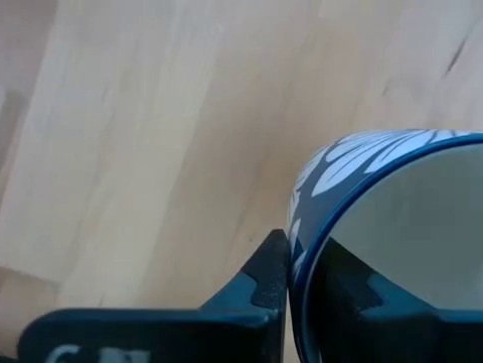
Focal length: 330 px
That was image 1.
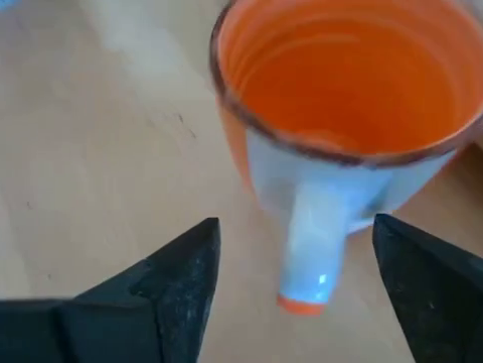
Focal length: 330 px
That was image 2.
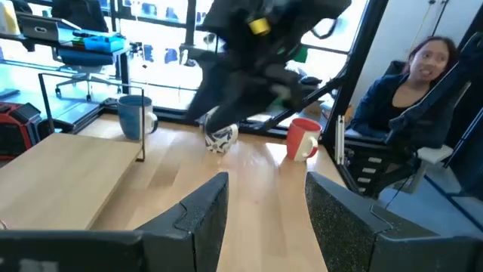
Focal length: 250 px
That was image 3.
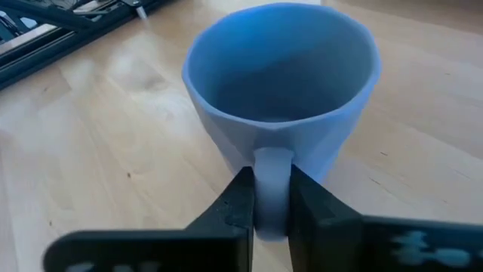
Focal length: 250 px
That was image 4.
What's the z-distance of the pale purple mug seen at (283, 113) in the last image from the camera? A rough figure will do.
The depth is 7 inches.
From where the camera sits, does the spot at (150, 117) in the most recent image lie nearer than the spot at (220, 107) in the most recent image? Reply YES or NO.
NO
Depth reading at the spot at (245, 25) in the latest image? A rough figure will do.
6 inches, roughly.
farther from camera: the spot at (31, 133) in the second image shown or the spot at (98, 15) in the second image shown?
The spot at (98, 15) in the second image shown is the farther one.
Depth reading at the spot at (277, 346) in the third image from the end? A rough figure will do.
6 inches from the camera.
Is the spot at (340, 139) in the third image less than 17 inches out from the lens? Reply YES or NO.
NO
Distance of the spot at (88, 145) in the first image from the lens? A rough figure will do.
Approximately 8 inches.
